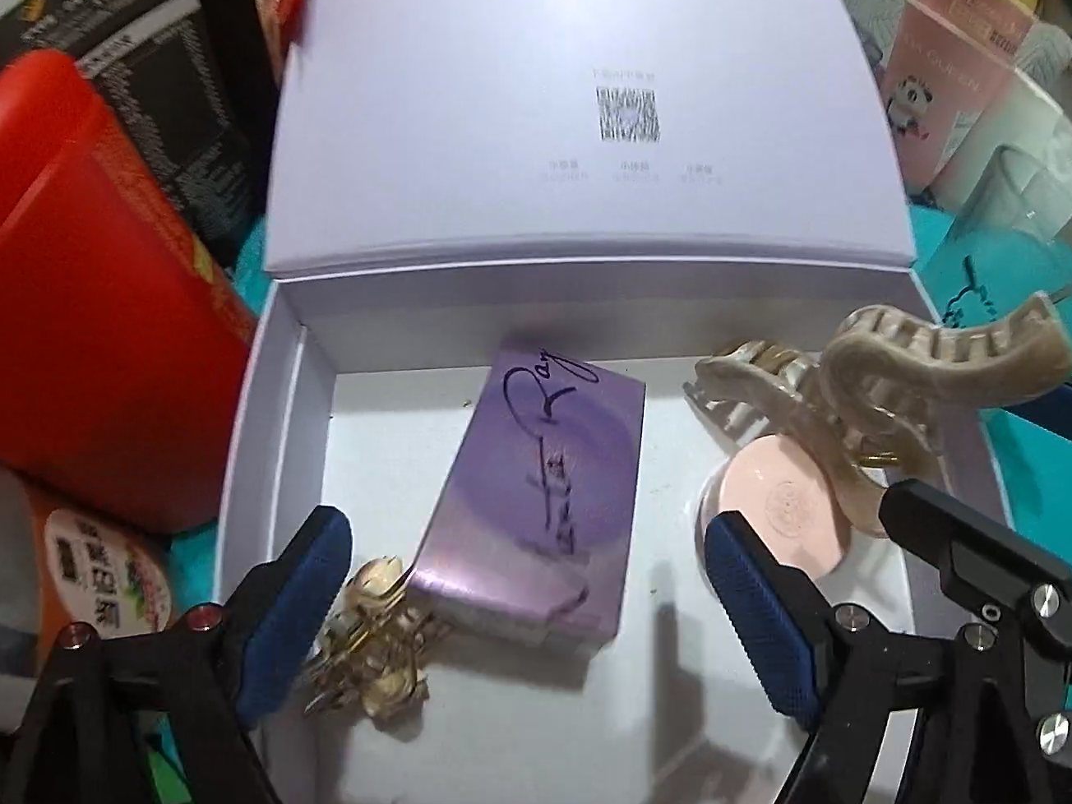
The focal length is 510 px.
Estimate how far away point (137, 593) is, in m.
0.109
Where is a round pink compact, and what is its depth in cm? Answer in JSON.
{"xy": [769, 480], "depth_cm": 13.9}
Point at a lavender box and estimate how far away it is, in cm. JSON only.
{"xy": [523, 555], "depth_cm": 11.5}
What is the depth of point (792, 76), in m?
0.139
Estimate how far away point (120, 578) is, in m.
0.105
